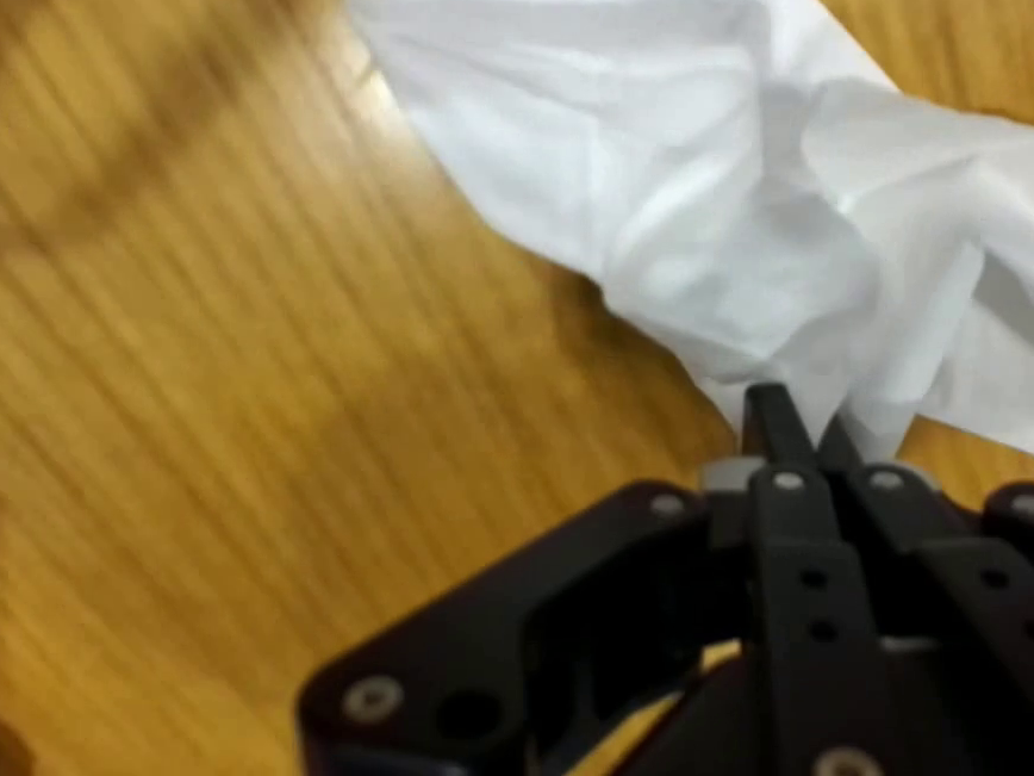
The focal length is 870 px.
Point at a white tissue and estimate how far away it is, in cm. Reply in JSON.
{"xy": [959, 267], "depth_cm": 15.5}
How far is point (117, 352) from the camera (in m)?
0.18
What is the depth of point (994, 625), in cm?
9.0
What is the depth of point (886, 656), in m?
0.09
